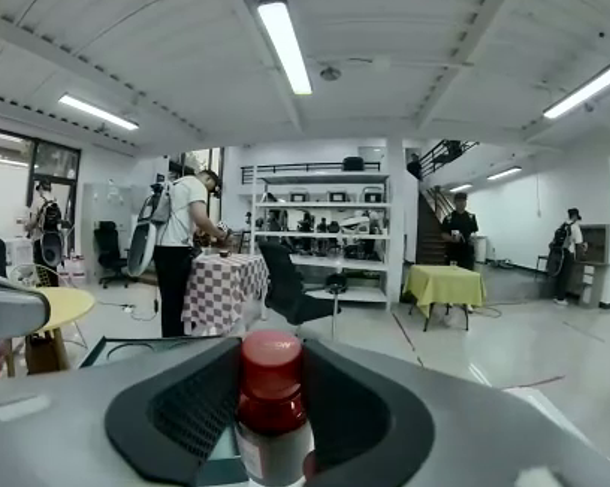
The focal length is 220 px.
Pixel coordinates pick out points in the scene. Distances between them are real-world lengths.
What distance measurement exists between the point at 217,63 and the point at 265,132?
1790 mm

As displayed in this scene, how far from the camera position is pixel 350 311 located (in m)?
3.001

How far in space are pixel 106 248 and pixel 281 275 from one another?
3.705 m

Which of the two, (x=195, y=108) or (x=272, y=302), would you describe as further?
(x=195, y=108)

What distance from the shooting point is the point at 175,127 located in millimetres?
3231

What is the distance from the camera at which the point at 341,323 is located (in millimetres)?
2598

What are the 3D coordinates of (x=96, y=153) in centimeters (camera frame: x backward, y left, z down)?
(-341.3, 433.0, -191.6)

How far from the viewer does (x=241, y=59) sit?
1.983 metres

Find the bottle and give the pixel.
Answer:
(272, 436)

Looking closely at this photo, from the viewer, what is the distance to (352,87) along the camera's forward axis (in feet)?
8.477

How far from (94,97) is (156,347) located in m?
3.897

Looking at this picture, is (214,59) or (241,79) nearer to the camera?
(214,59)

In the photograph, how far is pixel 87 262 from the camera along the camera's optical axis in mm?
3085

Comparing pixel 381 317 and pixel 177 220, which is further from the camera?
pixel 381 317

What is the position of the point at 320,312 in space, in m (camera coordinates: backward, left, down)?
(-1.733, -0.127, 0.538)

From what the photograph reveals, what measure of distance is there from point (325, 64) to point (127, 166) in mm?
4736

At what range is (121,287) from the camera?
3020mm

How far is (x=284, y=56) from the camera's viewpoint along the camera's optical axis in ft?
5.182
